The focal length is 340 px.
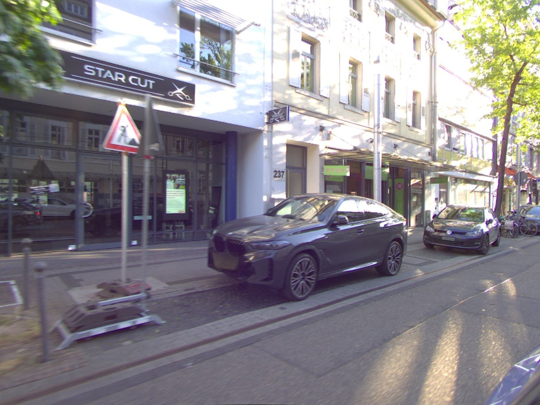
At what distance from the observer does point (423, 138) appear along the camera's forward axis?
1923 cm

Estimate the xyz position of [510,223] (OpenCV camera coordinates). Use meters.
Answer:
(10.46, 0.89, 15.05)

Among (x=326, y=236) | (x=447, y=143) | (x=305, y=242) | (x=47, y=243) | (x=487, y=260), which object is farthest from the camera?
(x=447, y=143)

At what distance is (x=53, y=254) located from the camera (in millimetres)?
8098

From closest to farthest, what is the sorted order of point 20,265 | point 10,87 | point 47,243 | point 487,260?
point 10,87, point 20,265, point 47,243, point 487,260

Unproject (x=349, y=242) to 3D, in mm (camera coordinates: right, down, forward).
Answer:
(1433, 702, 6174)

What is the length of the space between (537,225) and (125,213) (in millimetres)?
17576

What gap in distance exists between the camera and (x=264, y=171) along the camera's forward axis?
11122 mm

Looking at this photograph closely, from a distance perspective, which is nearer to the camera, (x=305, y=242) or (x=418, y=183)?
(x=305, y=242)

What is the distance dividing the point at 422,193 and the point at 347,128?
26.6ft

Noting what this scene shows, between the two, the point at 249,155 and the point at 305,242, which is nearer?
the point at 305,242

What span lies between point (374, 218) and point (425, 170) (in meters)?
14.3

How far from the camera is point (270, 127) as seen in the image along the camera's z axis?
11.3m

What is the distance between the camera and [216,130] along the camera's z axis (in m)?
11.4

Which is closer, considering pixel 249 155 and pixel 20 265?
pixel 20 265

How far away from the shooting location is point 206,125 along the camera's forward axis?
34.8ft

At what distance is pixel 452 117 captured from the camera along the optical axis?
21.4 metres

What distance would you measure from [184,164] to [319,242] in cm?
1047

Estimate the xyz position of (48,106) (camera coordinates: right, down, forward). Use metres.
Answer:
(-5.51, -2.30, 8.08)

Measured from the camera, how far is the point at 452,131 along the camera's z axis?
2204cm

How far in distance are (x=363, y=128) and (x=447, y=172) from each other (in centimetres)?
944

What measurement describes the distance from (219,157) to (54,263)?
673cm

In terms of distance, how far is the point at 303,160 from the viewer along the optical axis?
1339 cm
